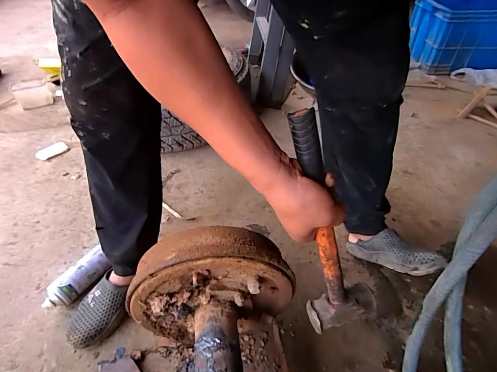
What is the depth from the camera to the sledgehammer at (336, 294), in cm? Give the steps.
Opposite edges: (287, 114), (353, 318)
True span parallel to the image plane ≈ 28.1 cm
Apparent span = √((353 − 287)² + (318 − 114)²) = 214 px
Focal length ≈ 300 px
Distance = focal length × true span ÷ apparent span = 300 × 28.1 ÷ 214 = 39.4 cm
